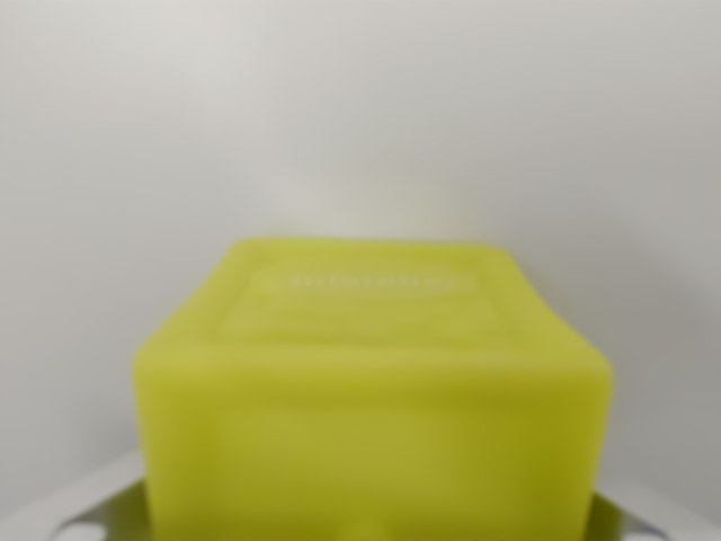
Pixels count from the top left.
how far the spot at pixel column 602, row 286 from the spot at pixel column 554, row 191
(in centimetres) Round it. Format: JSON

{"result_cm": 2}

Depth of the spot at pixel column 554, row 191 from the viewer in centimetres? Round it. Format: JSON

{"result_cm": 12}

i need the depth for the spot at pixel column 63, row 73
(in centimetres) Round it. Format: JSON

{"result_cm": 11}

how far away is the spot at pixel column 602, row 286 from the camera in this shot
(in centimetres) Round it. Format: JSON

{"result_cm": 12}

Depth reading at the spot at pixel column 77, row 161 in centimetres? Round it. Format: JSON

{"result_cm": 12}

